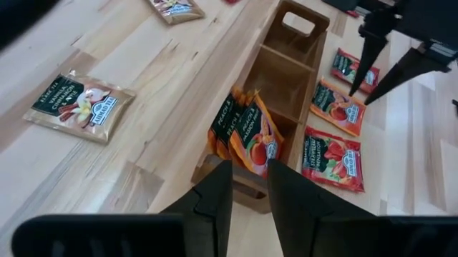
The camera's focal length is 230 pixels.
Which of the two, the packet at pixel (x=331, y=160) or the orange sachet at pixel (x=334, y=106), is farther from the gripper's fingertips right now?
orange sachet
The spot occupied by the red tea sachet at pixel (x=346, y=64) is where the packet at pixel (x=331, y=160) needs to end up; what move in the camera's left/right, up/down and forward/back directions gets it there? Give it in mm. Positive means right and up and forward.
[+62, +137, +89]
